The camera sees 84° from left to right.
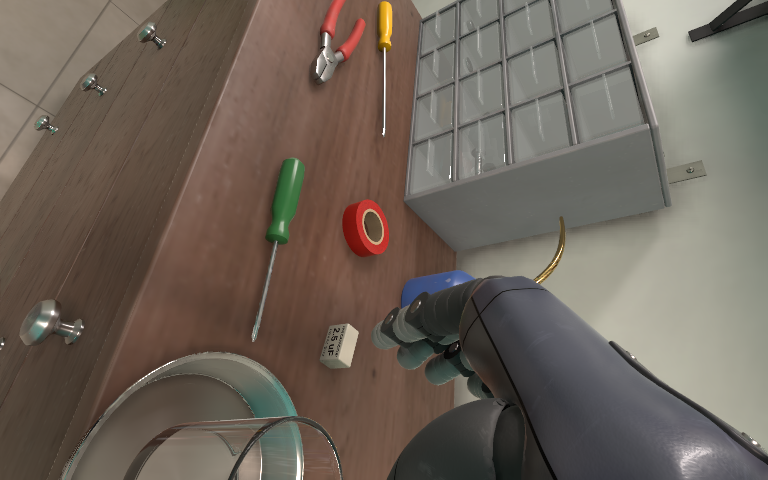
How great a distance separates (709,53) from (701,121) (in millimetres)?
124

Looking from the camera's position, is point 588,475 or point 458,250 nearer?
point 588,475

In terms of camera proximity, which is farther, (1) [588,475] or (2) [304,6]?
(2) [304,6]

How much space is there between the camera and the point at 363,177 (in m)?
0.513

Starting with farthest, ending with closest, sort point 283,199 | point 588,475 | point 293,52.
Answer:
1. point 293,52
2. point 283,199
3. point 588,475

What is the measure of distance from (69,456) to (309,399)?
0.184 m

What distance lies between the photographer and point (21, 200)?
0.699 metres

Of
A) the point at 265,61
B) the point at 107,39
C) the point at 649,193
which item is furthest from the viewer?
the point at 107,39

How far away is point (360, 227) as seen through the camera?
17.80 inches

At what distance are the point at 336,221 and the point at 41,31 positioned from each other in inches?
41.31

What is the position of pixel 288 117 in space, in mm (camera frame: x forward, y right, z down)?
(421, -94, -121)

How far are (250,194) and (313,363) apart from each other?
0.518 feet

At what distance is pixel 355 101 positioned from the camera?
0.533 metres

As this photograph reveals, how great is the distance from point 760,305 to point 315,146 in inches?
19.88

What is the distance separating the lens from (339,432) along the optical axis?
1.281 feet

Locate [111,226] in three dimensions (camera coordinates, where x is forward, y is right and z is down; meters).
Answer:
(0.392, -0.250, -0.012)

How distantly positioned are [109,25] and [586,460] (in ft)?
4.785

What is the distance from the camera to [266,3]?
429mm

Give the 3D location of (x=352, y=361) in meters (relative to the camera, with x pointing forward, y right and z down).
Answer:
(0.426, -0.031, 0.121)

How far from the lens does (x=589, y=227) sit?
60.7cm

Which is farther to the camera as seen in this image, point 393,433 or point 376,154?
point 376,154

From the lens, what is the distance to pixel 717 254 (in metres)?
0.503

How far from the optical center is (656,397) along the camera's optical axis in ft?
0.256
